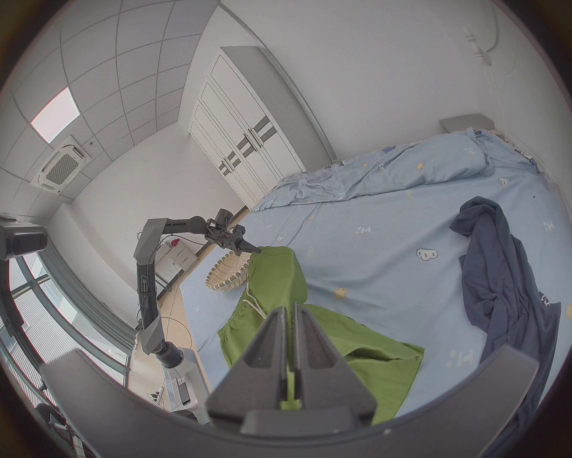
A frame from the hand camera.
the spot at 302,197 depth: 95 cm.
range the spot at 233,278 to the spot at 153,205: 336 cm.
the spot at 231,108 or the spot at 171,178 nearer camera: The spot at 231,108.
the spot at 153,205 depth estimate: 262 cm.
